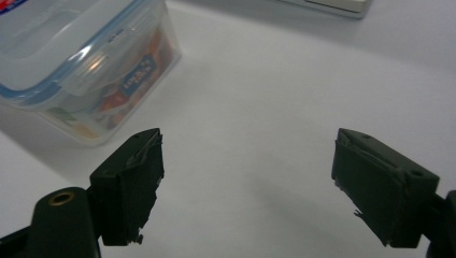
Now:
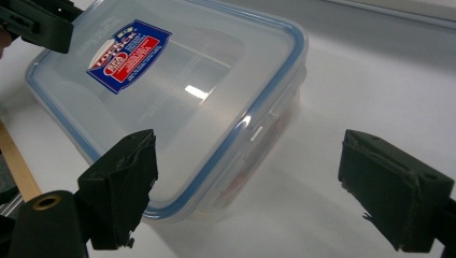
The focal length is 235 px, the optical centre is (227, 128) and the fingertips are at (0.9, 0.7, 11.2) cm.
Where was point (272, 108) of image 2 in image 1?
[132, 23]
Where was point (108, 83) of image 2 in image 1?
out of view
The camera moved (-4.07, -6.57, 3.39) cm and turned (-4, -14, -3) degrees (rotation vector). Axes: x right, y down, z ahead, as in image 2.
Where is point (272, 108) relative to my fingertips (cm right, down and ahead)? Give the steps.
Same point in image 1: (132, 23)
Lens distortion: small
Without the rotation = (132, 23) rotated by (4, 14, 3) degrees = (198, 7)
Parallax in y = 7 - 108 = -101 px
Pixels from centre = 7 - 128 = -121 px
Depth = (focal length * move down - pixels from centre * move ahead) / parallax = (235 * (-6.57) - (-121) * 3.39) / (-101) = (-1543.95 - (-410.19)) / (-101) = -1133.76 / (-101) = 11.2 cm
Right of the camera = (x - centre x) * depth / focal length = (272 - 227) * 11.2 / 235 = 2.1 cm
Down from the camera = (y - centre y) * depth / focal length = (108 - 128) * 11.2 / 235 = -1.0 cm
Offset = (right, down, depth) - fingertips = (2.1, -1.0, 11.2) - (0.9, 0.7, 11.2) = (1.2, -1.7, 0.0) cm
Between the fingers? maybe
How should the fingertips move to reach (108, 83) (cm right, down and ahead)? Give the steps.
Same point in image 1: out of view, so can't triangulate
Depth: about 14.9 cm
Right of the camera = (x - centre x) * depth / focal length = (108 - 227) * 14.9 / 235 = -7.5 cm
Down from the camera = (y - centre y) * depth / focal length = (83 - 128) * 14.9 / 235 = -2.9 cm
Offset = (right, down, depth) - fingertips = (-7.5, -2.9, 14.9) - (0.9, 0.7, 11.2) = (-8.4, -3.6, 3.7) cm
Between the fingers? no
